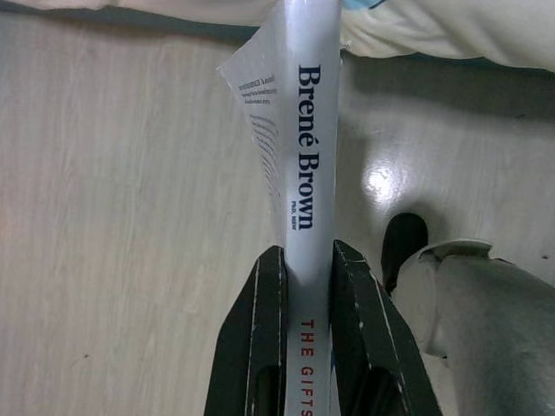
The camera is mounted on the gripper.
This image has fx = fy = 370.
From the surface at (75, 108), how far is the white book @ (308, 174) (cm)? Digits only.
88.5
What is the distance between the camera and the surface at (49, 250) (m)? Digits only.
0.902
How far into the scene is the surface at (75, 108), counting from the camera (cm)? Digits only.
81.5
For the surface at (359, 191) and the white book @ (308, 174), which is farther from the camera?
surface at (359, 191)
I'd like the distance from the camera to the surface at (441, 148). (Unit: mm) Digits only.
612
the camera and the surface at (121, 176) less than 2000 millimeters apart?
Yes
